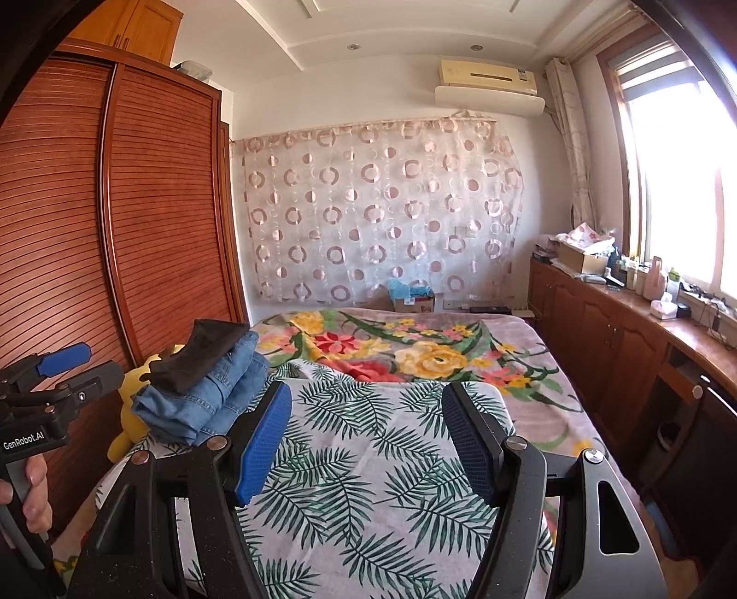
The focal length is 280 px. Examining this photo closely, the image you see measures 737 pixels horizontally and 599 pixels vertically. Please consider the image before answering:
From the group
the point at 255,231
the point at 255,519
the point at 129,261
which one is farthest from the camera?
the point at 255,231

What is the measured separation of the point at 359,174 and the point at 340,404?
1940 mm

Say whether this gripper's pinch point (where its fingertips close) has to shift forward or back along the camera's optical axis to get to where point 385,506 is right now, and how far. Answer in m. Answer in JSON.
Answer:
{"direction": "forward", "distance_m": 0.173}

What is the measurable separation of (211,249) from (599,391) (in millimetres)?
2139

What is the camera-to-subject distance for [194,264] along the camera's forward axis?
1.131 m

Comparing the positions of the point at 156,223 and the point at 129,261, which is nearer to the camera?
the point at 129,261

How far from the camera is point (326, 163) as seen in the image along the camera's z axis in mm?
1992

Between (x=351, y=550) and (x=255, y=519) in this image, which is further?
(x=255, y=519)

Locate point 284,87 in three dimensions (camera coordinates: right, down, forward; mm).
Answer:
(-706, -1995, 1818)

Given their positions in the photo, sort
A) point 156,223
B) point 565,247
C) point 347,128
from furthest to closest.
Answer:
point 347,128, point 565,247, point 156,223

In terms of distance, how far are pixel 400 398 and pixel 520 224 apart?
6.592 ft

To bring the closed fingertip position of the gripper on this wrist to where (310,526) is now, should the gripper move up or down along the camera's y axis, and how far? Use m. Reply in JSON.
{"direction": "down", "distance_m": 0.217}

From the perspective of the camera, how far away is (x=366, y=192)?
203.6 cm

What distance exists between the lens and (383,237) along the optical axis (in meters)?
2.141

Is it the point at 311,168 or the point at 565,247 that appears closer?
the point at 565,247

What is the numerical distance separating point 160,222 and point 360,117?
1.720 meters

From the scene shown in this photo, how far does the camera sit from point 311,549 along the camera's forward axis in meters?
0.243

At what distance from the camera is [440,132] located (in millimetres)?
1788

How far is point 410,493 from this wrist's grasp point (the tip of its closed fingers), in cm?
27.6

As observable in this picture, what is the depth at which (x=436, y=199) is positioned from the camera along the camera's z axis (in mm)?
1980

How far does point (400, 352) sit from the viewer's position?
4.051ft

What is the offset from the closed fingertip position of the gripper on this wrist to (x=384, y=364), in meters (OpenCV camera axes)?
(0.073, 0.157, 1.023)

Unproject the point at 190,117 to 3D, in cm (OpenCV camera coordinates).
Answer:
(-82.2, -93.4, 90.7)

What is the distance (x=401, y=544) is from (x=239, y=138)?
2.830 metres

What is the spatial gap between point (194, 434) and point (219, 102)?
62.82 inches

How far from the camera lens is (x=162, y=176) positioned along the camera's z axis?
846 mm

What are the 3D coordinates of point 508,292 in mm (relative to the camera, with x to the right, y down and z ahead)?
(1145, -197, 2097)
